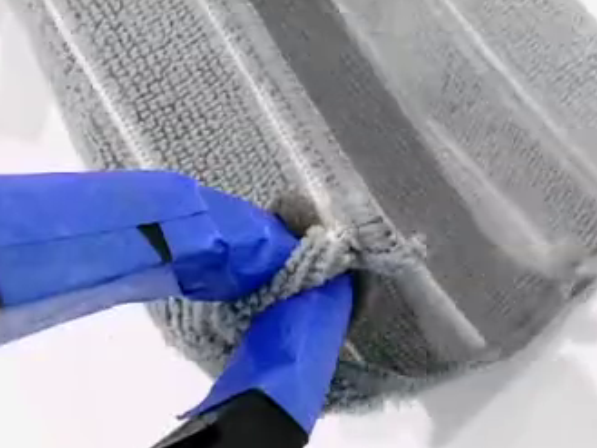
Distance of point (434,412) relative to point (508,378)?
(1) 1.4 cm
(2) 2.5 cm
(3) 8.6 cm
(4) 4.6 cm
2
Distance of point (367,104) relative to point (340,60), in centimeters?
1.2 cm
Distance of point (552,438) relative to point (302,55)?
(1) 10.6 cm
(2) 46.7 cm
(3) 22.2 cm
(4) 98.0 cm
1
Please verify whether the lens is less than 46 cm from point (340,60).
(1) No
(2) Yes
2
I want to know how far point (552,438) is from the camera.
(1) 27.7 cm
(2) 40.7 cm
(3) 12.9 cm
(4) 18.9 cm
4
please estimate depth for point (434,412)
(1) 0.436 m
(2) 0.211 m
2
